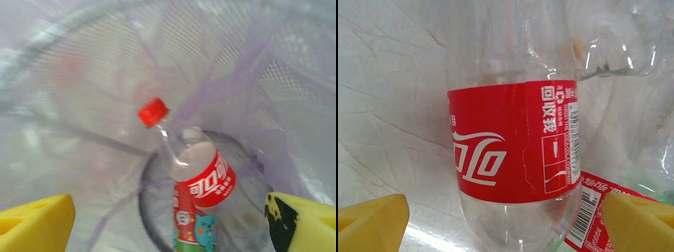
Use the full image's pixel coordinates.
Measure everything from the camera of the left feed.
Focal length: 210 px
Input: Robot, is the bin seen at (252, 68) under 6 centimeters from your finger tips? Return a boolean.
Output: false
